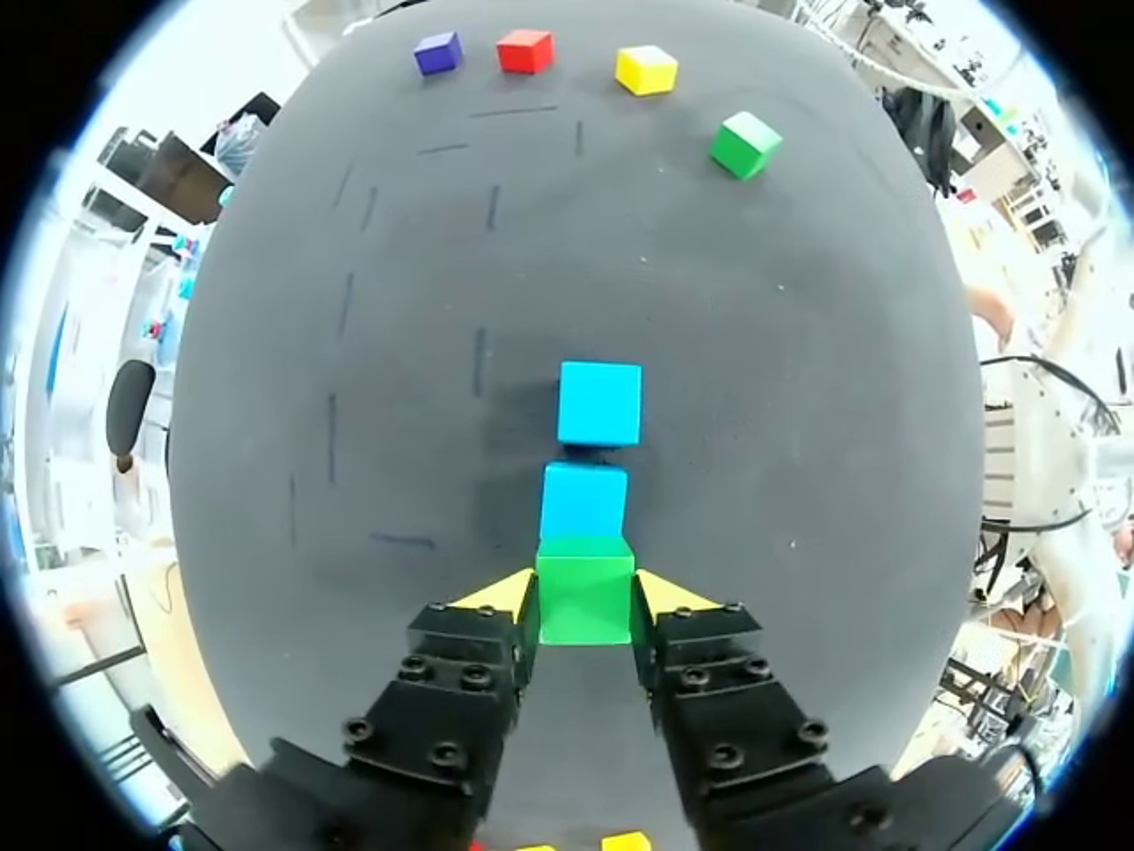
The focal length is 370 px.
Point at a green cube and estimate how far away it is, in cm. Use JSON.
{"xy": [746, 142], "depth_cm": 14.6}
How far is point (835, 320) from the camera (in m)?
0.171
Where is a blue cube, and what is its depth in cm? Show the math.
Position in the image: (599, 394)
Opposite edges: (598, 446), (601, 364)
Span in the image = √((601 - 598)² + (446 - 364)²) = 82 px
Physical span ≈ 3.0 cm
Distance from the camera = focal length × physical span / span in the image = 370 × 3.0 / 82 = 13.5 cm
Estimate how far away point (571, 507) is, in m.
0.135
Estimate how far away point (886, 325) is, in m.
0.172
